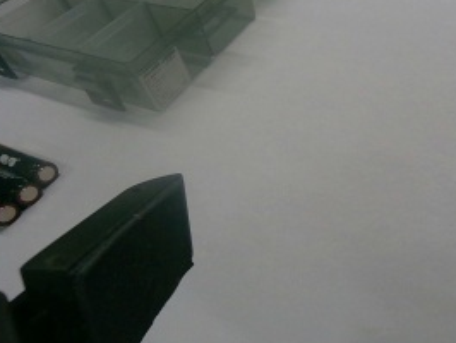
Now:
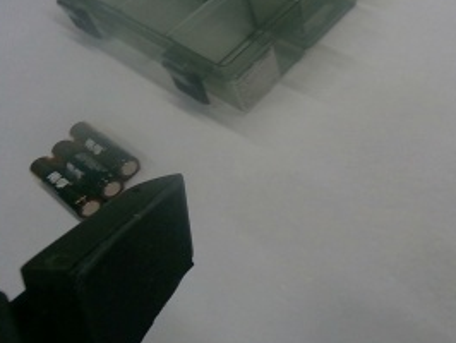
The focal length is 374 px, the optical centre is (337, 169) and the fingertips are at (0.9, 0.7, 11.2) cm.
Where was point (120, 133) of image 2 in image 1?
[36, 149]
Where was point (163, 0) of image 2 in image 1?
[73, 31]
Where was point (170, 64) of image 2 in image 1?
[81, 76]
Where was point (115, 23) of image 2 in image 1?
[27, 55]
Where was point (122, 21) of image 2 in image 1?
[32, 49]
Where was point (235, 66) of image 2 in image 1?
[141, 62]
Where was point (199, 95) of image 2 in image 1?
[114, 103]
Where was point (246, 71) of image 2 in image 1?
[153, 69]
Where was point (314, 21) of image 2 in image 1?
[215, 27]
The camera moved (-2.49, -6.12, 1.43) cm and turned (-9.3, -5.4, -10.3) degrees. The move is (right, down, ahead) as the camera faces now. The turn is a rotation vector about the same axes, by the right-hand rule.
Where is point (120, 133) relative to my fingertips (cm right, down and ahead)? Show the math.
Same point in image 1: (36, 149)
Lens distortion: small
Corrected for the turn = (36, 149) rotated by (9.3, 5.4, 10.3) degrees = (95, 42)
Shift in y = 42 - 133 = -91 px
Pixels from centre = 42 - 169 = -127 px
Depth = (focal length × move down - pixels from centre × move ahead) / shift = (374 × (-6.12) - (-127) × 1.43) / (-91) = (-2288.88 - (-181.61)) / (-91) = -2107.27 / (-91) = 23.2 cm
Right of the camera ≈ -13.6 cm
Down from the camera ≈ -2.3 cm
From the fingertips = (right, down, depth) - fingertips = (-13.6, -2.3, 23.2) - (0.9, 0.7, 11.2) = (-14.5, -3.0, 12.0) cm
Between the fingers? no
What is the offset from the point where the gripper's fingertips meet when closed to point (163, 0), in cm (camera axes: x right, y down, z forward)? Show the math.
Same point in image 1: (73, 31)
Lens distortion: small
Corrected for the turn = (73, 31) rotated by (9.3, 5.4, 10.3) degrees = (137, -77)
Shift in y = -77 - 0 = -77 px
Pixels from centre = -77 - 169 = -246 px
Depth = (focal length × move down - pixels from centre × move ahead) / shift = (374 × (-6.12) - (-246) × 1.43) / (-77) = (-2288.88 - (-351.78)) / (-77) = -1937.1 / (-77) = 25.2 cm
Right of the camera = (x - centre x) × depth / focal length = (163 - 337) × 25.2 / 374 = -11.7 cm
Down from the camera = (y - centre y) × depth / focal length = (0 - 169) × 25.2 / 374 = -11.4 cm
From the fingertips = (right, down, depth) - fingertips = (-11.7, -11.4, 25.2) - (0.9, 0.7, 11.2) = (-12.6, -12.1, 14.0) cm
Between the fingers? no
